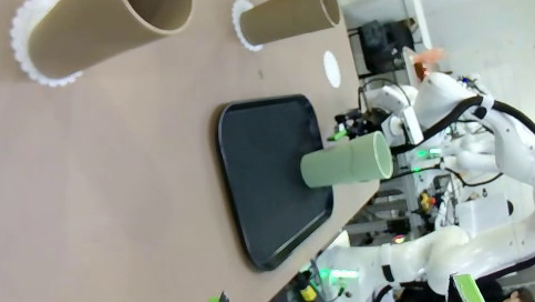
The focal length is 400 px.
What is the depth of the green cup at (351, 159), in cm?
77.4
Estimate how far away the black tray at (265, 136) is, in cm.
67.5
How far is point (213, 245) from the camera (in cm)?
51.0
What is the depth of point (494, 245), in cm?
91.4
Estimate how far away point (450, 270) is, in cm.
95.0
